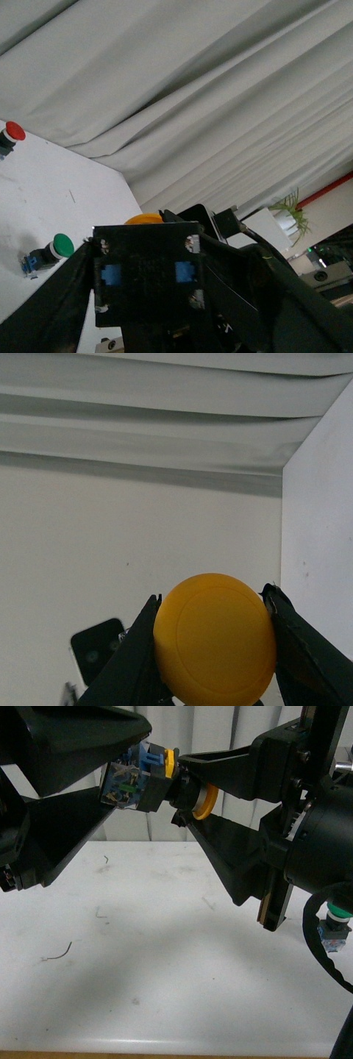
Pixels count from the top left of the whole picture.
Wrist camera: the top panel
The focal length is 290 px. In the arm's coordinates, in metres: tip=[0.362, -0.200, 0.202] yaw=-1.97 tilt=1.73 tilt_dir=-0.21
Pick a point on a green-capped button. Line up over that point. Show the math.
Green-capped button: pixel (49, 252)
Spot straight below the gripper: (168, 242)
Offset right in the picture ≈ 0.039 m (as if seen from straight overhead; perspective puts the point's pixel left of the landing spot)
Offset up in the picture ≈ 0.280 m (as if seen from straight overhead; perspective puts the point's pixel below the landing spot)
Picture right, in the arm's axes = (cos(yaw), sin(yaw)) = (cos(-1.97), sin(-1.97)) = (-0.389, -0.921)
Picture up, in the arm's axes = (-sin(yaw), cos(yaw)) = (0.921, -0.389)
Move = offset right × picture right + offset up × picture up = 0.039 × (-0.389, -0.921) + 0.280 × (0.921, -0.389) = (0.243, -0.145) m
Goal = tip + move = (0.362, -0.200) + (0.243, -0.145) = (0.605, -0.345) m
Distance to move = √(0.243² + (-0.145)²) = 0.283 m
Lined up to begin with (within 0.02 m)? 0.283 ≥ 0.02, so no
